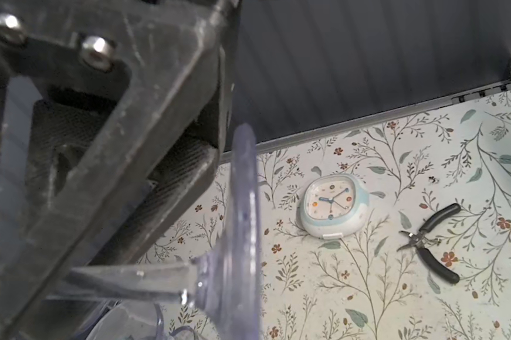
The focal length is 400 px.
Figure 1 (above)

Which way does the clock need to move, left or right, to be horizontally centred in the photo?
left
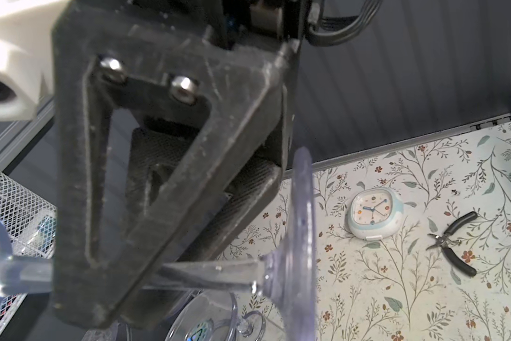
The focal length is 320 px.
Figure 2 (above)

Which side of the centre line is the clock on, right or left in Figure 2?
right
